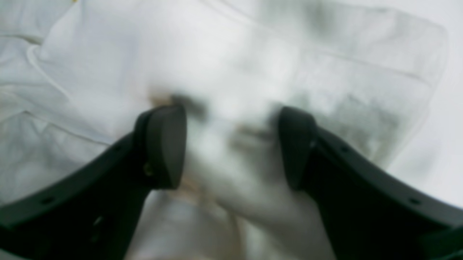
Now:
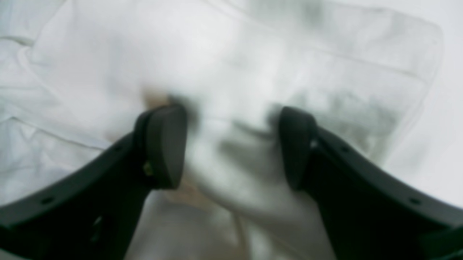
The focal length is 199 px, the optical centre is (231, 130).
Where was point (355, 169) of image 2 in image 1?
on the gripper
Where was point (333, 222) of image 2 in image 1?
on the gripper
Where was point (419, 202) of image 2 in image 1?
on the gripper
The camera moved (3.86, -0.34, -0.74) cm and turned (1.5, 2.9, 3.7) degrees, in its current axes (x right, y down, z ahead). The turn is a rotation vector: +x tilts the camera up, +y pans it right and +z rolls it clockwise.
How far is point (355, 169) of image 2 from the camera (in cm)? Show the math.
In image 1: it moves with the camera, so can't triangulate
Depth by eye ≈ 6.4 cm
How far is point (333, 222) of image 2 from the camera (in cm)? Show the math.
In image 1: it moves with the camera, so can't triangulate
Depth by eye ≈ 7.4 cm
